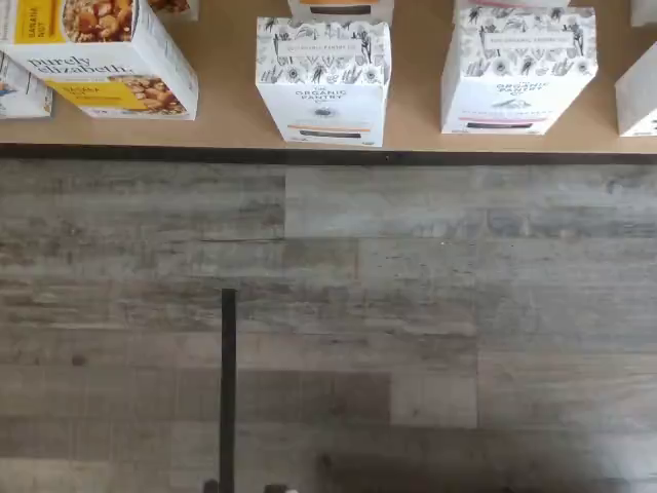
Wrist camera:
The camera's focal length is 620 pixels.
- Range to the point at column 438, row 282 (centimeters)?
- Around 78.7 cm.
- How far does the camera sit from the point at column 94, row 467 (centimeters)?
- Approximately 79.1 cm.
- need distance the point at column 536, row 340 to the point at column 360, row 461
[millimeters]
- Straight line: 264 mm.
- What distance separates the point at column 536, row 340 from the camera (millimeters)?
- I'd estimate 770 mm.
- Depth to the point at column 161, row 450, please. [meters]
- Roughly 0.788 m from the viewpoint.
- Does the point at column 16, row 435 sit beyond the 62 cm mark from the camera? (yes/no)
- yes
